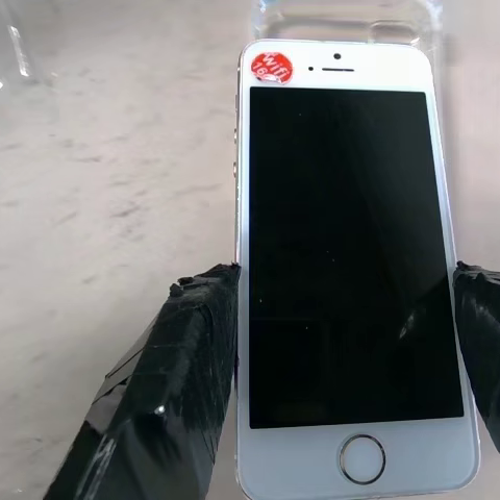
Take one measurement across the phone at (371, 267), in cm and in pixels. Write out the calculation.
True span ~ 5.4 cm
Endpoints: (242, 269), (455, 267)
Apparent span = sqrt((455 - 242)**2 + (269 - 267)**2) = 213 px
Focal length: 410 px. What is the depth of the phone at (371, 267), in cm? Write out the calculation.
Depth = focal length * true span / apparent span = 410 * 5.4 / 213 = 10.4 cm
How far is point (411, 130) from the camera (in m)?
0.117
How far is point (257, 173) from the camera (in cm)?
10.9
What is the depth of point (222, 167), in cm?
11.8
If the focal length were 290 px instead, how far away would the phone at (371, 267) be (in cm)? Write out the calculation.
Depth = focal length * true span / apparent span = 290 * 5.4 / 213 = 7.4 cm
